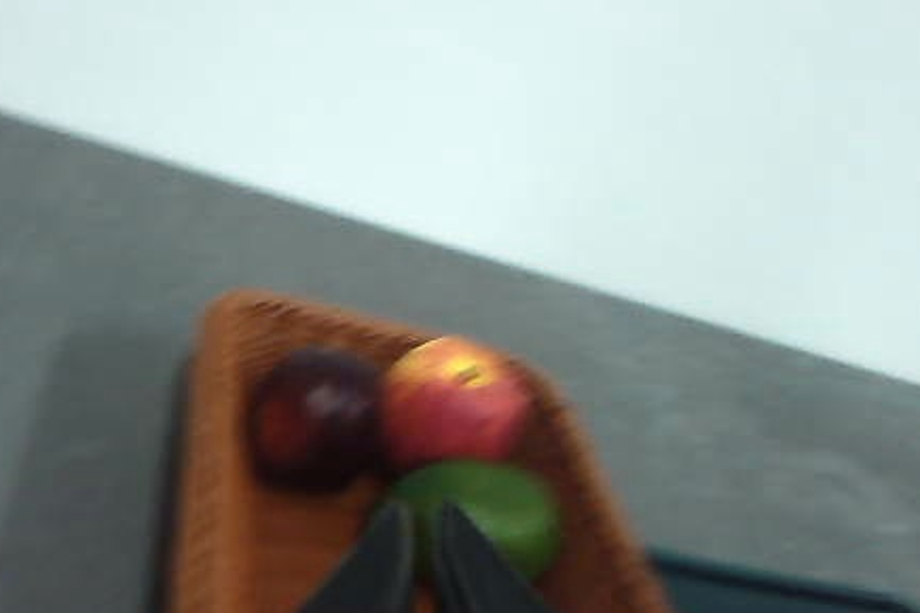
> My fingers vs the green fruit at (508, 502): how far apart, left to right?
Right 3.5cm.
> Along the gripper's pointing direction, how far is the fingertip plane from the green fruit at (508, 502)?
Approx. 24.8cm.
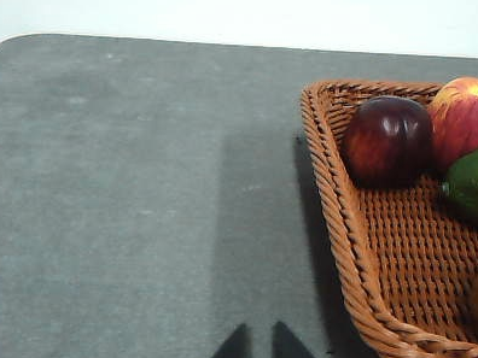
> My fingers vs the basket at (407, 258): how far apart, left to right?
Right 8.5cm.
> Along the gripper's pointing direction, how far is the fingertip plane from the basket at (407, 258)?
Approx. 19.1cm.
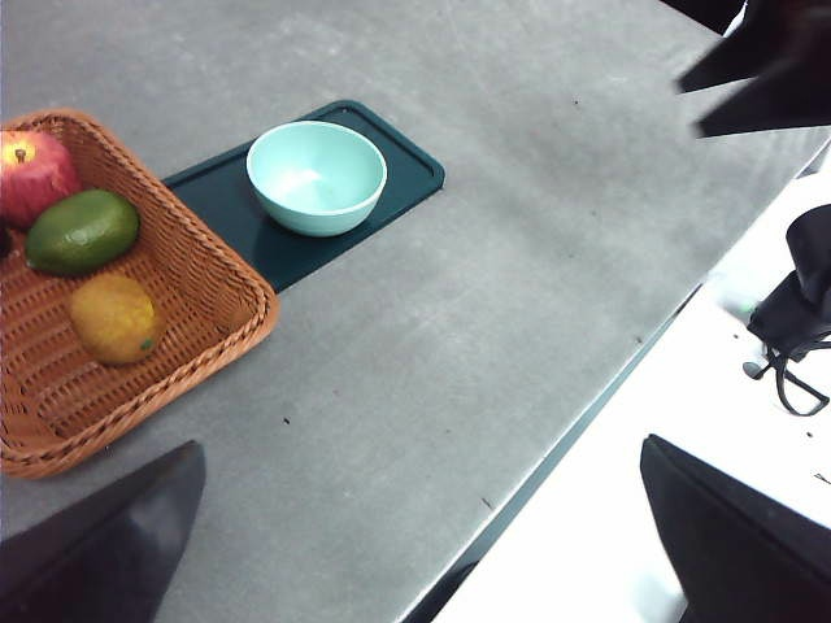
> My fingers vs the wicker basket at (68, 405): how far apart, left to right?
Left 24.7cm.
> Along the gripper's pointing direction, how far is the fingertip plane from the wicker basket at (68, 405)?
Approx. 25.5cm.
